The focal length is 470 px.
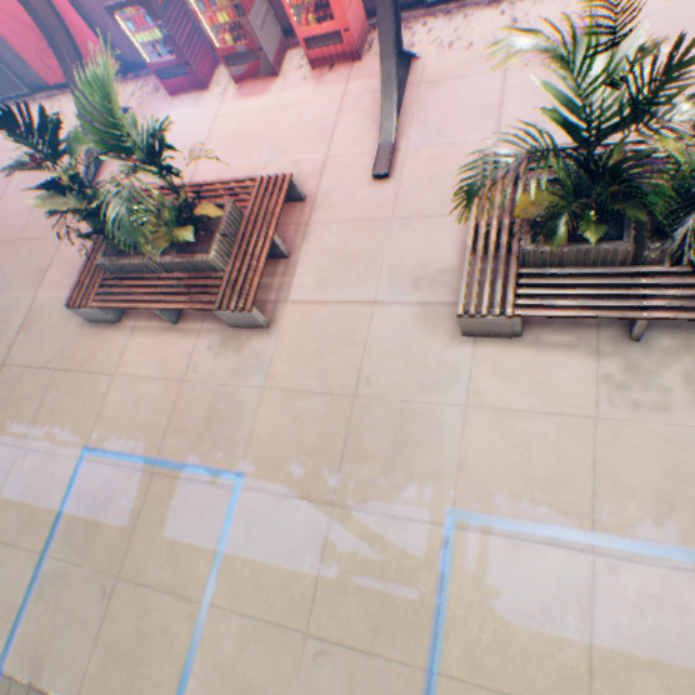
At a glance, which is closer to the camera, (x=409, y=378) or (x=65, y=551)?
(x=409, y=378)

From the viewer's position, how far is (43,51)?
12269mm

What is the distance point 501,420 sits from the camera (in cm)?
578

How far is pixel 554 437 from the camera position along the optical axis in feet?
18.0

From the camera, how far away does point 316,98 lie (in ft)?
31.8

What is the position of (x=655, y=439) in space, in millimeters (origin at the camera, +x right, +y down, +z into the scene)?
(3395, 1025, 5139)

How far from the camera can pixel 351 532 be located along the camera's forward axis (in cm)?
580

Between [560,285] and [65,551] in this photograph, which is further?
[65,551]

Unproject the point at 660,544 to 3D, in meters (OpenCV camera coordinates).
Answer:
(3.19, 2.02, 4.72)

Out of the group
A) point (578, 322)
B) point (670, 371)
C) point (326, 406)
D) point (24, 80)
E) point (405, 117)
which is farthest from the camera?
point (24, 80)

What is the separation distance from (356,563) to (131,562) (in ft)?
11.1

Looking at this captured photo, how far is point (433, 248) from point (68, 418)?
6.79 m

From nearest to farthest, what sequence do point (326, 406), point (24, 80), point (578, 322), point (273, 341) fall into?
point (578, 322) < point (326, 406) < point (273, 341) < point (24, 80)

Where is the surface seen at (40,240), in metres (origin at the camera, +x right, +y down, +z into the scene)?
(-6.90, -2.36, 10.87)

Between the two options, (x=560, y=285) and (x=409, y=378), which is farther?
(x=409, y=378)

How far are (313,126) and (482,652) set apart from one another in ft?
29.4

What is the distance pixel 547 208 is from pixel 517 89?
4285 millimetres

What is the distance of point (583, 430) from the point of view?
543 cm

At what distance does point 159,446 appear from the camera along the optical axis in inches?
289

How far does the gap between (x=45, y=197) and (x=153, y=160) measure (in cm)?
177

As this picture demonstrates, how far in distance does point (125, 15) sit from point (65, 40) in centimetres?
147

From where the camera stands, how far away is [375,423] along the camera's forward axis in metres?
6.32

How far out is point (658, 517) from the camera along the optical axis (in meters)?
4.82
